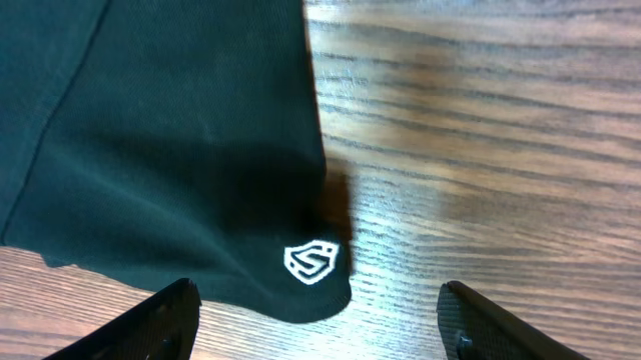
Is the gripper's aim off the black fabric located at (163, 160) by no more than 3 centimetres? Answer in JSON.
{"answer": false}
